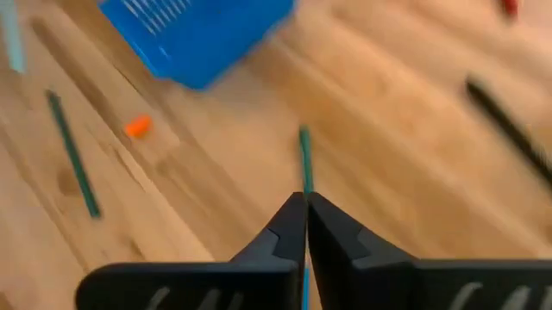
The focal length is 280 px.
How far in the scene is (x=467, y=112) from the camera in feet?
0.689

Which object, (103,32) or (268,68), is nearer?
(268,68)

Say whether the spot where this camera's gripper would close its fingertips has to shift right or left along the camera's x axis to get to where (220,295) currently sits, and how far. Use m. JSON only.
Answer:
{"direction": "left", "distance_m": 0.018}

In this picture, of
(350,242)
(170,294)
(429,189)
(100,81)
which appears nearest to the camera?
(170,294)

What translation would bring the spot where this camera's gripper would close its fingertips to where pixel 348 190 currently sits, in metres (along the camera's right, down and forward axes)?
(0.041, 0.008, 0.104)

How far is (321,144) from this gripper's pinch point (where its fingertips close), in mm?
122

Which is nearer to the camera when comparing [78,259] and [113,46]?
[78,259]

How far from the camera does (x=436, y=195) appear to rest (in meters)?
0.200

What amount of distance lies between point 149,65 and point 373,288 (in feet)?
0.725

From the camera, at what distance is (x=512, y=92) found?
0.207 m

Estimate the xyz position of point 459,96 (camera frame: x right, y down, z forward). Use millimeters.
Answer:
(138, -46, 214)

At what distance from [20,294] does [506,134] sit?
41.9 centimetres

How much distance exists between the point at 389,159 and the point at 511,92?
0.339ft

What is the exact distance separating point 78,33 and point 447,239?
0.413 metres

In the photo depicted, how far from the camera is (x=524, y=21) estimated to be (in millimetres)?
218

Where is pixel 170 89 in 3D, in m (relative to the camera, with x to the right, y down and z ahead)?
(-0.106, -0.064, 0.267)

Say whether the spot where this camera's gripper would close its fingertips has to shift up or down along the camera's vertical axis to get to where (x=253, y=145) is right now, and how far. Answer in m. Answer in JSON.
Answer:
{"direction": "up", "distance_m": 0.027}

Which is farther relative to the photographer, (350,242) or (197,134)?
(197,134)

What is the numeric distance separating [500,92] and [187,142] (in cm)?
25.5

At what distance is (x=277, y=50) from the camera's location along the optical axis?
10.04 inches

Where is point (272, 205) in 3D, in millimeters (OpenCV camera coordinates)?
(-6, 39, 221)

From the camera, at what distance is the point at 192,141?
24.9 centimetres

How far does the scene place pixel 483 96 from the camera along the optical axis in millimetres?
211

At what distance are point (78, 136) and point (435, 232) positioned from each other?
328 millimetres

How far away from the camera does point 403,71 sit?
0.747 ft

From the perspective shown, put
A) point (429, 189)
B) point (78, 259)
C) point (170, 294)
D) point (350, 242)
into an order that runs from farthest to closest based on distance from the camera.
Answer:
point (78, 259) → point (429, 189) → point (350, 242) → point (170, 294)

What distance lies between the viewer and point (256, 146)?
236 mm
